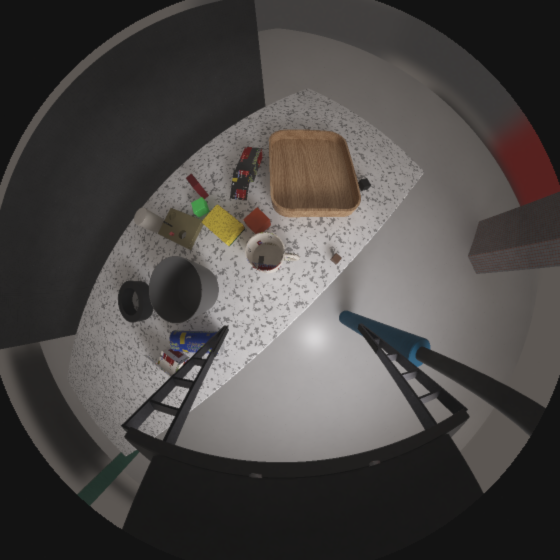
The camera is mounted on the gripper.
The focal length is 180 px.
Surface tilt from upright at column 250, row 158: 89 degrees
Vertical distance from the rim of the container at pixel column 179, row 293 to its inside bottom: 0.11 metres
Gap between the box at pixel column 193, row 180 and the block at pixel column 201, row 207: 0.01 metres
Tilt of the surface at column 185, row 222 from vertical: 90 degrees
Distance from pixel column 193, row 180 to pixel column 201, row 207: 0.07 metres
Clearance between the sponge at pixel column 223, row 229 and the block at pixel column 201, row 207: 0.02 metres
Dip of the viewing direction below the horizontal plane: 88 degrees
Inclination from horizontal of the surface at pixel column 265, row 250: 0 degrees
